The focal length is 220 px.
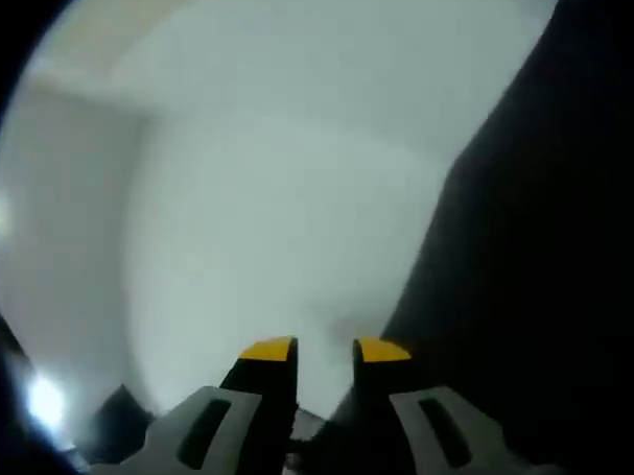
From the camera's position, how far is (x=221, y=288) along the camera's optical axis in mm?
730

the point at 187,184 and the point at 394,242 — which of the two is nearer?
the point at 394,242

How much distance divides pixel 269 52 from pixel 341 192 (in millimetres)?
401

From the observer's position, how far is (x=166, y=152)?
844 mm

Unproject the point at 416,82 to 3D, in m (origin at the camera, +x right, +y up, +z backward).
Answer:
(0.147, 0.232, -0.246)

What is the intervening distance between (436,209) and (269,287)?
53.2 centimetres

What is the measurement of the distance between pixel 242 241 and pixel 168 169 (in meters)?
0.58

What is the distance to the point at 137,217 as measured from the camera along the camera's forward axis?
935 millimetres

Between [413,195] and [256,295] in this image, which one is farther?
[256,295]

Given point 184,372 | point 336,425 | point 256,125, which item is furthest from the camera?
point 184,372

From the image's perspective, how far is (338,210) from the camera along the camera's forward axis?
59.6 cm

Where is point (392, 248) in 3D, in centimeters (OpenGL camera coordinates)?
(19.7, -3.0, -55.5)

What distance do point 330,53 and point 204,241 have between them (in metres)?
0.73

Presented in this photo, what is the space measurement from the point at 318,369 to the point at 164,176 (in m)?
1.05

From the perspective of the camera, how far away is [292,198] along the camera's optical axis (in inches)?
25.09

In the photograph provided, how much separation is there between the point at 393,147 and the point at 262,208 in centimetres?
42.1

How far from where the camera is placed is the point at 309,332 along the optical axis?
63.2 cm

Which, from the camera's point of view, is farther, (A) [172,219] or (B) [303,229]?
(A) [172,219]

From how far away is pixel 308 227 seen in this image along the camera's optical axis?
62.5cm

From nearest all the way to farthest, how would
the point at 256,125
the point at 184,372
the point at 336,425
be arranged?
the point at 336,425 → the point at 256,125 → the point at 184,372

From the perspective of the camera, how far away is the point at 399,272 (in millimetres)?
550

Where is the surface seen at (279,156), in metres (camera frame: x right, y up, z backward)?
(-0.118, 0.253, -0.648)

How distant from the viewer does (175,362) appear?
34.20 inches
